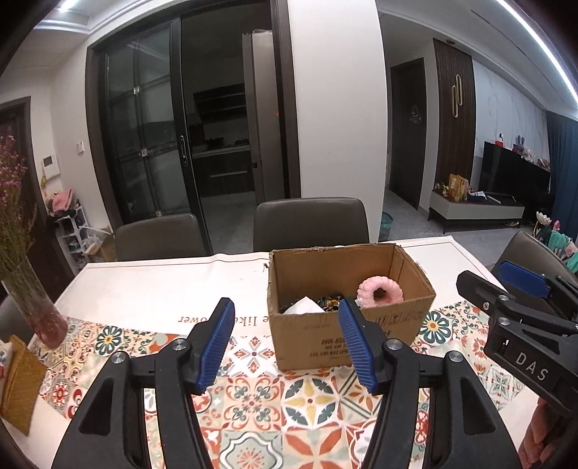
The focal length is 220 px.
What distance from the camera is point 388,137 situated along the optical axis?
2970 millimetres

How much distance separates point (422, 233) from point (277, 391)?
2323mm

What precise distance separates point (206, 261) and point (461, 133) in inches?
112.88

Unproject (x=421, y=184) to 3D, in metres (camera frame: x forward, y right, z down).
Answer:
(2.411, 1.739, -0.791)

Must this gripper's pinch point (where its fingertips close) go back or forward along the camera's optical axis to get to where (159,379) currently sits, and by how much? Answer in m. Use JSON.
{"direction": "back", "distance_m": 0.073}

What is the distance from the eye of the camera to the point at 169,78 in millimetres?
1004

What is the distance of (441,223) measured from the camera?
2.16 m

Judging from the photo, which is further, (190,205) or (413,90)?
(413,90)

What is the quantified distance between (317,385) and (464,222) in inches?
104.53

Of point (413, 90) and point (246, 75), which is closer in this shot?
point (246, 75)

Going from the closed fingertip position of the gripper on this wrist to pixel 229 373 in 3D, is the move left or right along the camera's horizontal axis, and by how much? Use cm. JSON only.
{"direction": "left", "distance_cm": 9.7}

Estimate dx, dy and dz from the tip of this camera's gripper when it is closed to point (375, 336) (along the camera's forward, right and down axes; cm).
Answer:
(-4.5, 3.9, 0.5)

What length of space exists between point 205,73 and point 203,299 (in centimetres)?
344.2

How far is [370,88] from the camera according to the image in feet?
3.39

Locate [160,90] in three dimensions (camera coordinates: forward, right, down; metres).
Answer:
(1.037, -0.841, -1.042)

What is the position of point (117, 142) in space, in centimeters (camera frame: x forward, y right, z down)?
(118.4, -128.5, -78.4)

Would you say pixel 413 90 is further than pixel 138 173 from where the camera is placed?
Yes

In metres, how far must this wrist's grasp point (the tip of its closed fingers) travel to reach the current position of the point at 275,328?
0.15

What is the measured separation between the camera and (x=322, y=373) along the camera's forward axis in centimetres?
31.6

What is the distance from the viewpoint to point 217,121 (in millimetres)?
2887

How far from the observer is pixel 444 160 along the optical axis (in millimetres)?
1943

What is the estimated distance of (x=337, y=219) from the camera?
688 millimetres

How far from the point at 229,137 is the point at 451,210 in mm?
3160

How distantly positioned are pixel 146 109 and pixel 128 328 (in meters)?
1.46

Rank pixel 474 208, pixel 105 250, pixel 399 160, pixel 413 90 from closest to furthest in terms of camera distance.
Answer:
pixel 105 250, pixel 474 208, pixel 413 90, pixel 399 160

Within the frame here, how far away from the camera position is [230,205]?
9.763ft

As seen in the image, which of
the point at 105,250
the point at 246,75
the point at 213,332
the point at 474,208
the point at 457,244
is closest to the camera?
the point at 213,332
